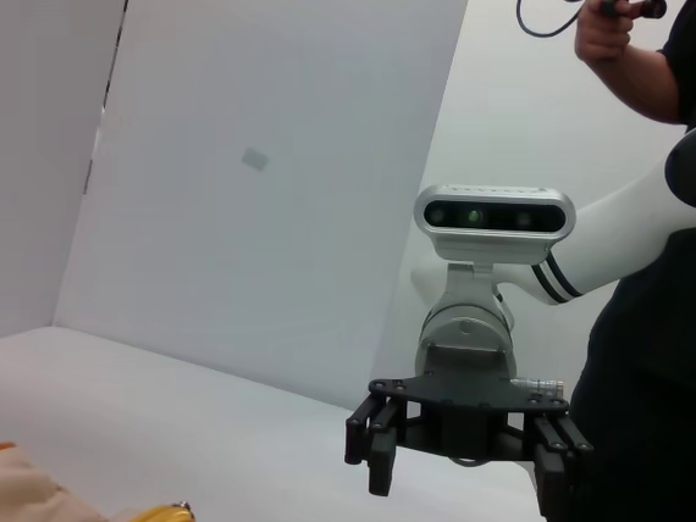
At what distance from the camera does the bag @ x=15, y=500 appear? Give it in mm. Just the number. 429
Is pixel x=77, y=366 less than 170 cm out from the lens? Yes
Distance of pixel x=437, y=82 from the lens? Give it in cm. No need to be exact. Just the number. 89
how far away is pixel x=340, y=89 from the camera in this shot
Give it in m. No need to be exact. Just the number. 0.90
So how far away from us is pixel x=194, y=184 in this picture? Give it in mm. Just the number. 918
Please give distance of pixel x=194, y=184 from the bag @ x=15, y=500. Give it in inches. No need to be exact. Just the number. 21
